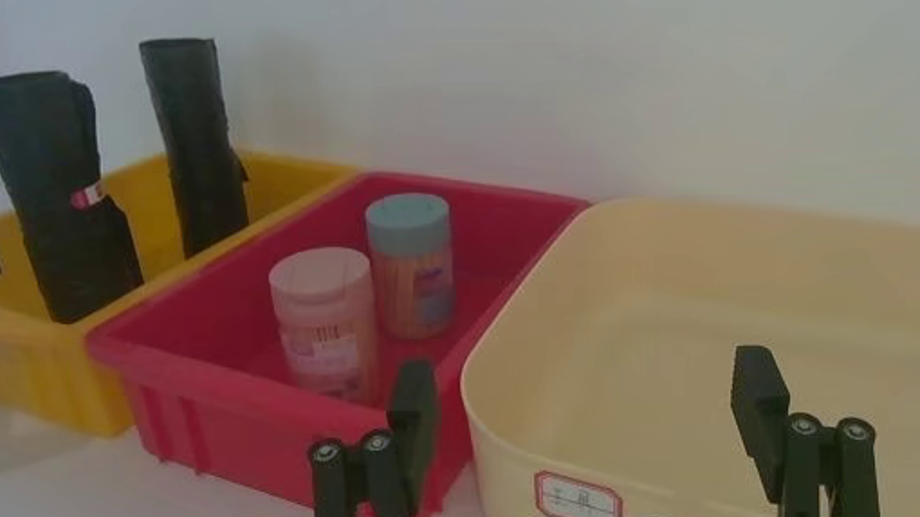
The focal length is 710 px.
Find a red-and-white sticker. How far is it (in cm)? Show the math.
Pixel: (563, 498)
Edge pixels: (537, 491), (620, 514)
Size in the image = √((620 − 537)² + (514 − 491)²) = 86 px
Actual size ≈ 3.1 cm
Depth = focal length × actual size ÷ size in the image = 710 × 3.1 ÷ 86 = 25.6 cm
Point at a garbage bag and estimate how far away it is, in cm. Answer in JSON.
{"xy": [38, 116], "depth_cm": 37.1}
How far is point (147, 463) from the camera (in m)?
0.34
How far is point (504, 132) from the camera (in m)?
0.48
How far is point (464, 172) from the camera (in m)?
0.50
